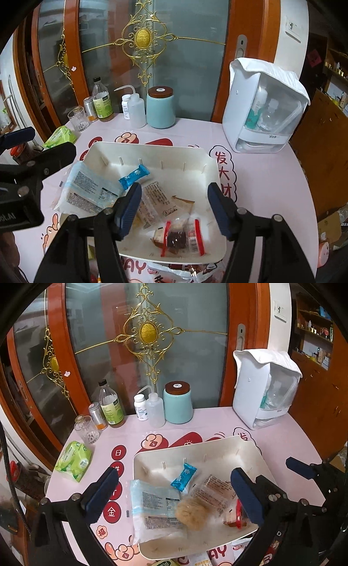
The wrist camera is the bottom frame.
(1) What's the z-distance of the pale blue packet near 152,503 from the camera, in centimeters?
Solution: It's about 22.6cm away.
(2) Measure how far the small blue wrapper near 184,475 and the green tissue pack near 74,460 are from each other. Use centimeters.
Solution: The distance is about 35.9cm.
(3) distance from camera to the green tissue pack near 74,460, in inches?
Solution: It's roughly 13.8in from the lens.
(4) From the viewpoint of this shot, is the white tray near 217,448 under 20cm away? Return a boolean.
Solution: False
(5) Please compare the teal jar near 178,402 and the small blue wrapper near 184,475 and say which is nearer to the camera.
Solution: The nearer one is the small blue wrapper.
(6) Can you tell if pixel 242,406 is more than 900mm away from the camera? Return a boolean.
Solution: False
